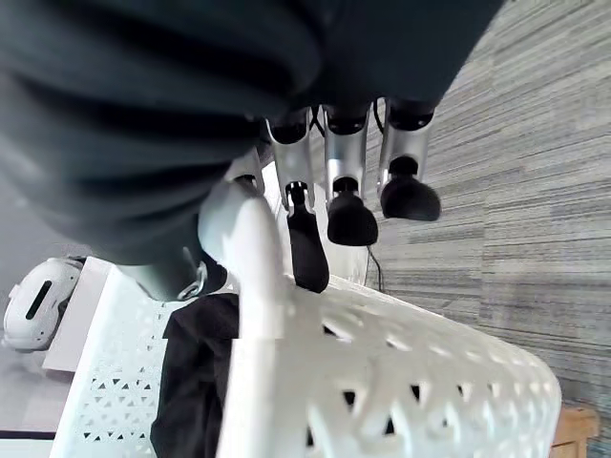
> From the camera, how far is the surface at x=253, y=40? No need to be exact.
I'd say 5 centimetres.
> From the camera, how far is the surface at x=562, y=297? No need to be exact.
I'd say 59 centimetres.
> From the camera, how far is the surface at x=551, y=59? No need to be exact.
I'd say 70 centimetres.
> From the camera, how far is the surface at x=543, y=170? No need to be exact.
I'd say 67 centimetres.
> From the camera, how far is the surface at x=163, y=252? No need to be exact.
I'd say 8 centimetres.
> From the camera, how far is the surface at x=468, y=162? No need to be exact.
I'd say 83 centimetres.
